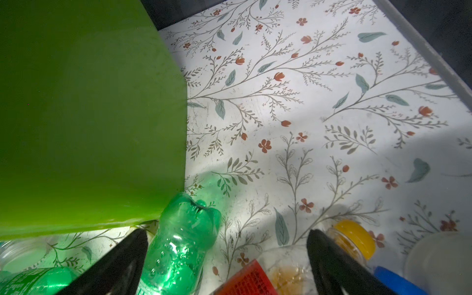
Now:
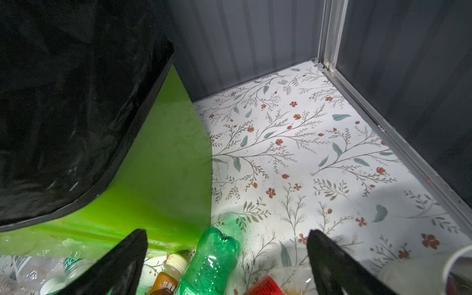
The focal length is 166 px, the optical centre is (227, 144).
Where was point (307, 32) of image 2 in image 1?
out of view
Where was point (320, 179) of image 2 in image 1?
[335, 125]
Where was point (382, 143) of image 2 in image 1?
[431, 72]
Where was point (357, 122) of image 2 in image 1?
[395, 43]
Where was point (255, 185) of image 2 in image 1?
[244, 136]
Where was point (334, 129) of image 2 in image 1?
[359, 55]
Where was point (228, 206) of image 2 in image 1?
[207, 164]
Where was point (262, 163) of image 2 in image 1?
[255, 106]
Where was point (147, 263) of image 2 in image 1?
[106, 235]
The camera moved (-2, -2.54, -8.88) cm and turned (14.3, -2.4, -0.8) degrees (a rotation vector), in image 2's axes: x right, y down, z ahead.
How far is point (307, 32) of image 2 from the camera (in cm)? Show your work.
In image 1: out of view, so can't triangulate
Depth ≈ 44.1 cm
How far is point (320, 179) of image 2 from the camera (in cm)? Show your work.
In image 1: (335, 125)
Lens distortion: small
With the camera's turn undone = (335, 125) rotated by (-14.3, 2.4, 0.8) degrees = (346, 168)
Shift in x = 346 − 320 = 26 px
Pixels from centre = 346 − 227 = 119 px
Depth = (focal length × move right − pixels from centre × move ahead) / shift = (166 × (-2) − 119 × (-8.88)) / 26 = (-332 − (-1056.72)) / 26 = 724.72 / 26 = 27.9 cm
